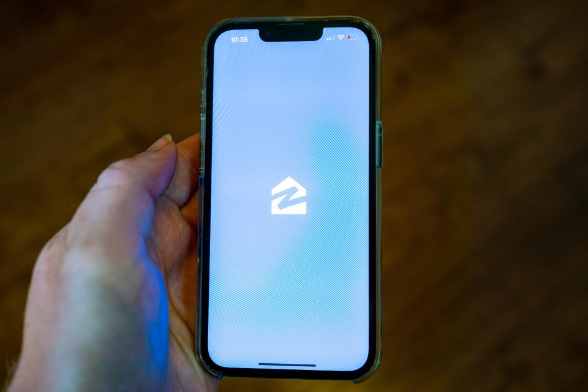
Prompt: open gripper how much for the phone case @ 379,175? Tell me briefly.
Response: About 7.4 centimeters, judging by the image.

Prompt: How much jaw opening does the smartphone @ 289,200 require? Tell me briefly.
Response: Close to 7.3 centimeters.

Prompt: Estimate the distance between the camera and the phone case @ 379,175. Tell me briefly.
Response: Around 26.3 centimeters.

